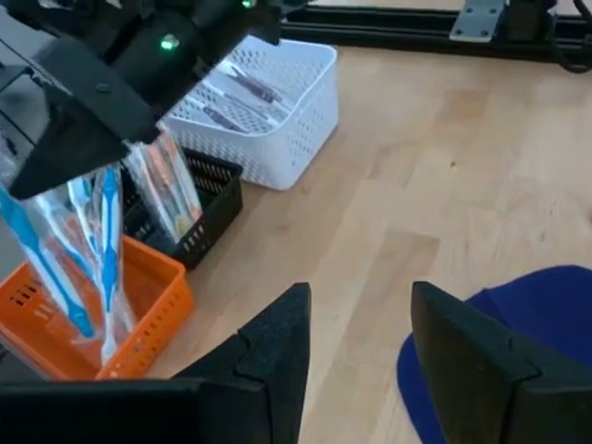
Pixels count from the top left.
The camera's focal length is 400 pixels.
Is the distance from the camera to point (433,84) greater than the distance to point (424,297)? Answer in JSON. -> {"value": true}
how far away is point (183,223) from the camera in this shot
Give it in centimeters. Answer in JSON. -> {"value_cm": 38.0}
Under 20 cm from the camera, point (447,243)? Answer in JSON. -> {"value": false}
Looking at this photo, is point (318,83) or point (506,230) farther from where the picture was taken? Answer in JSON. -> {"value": "point (318,83)"}
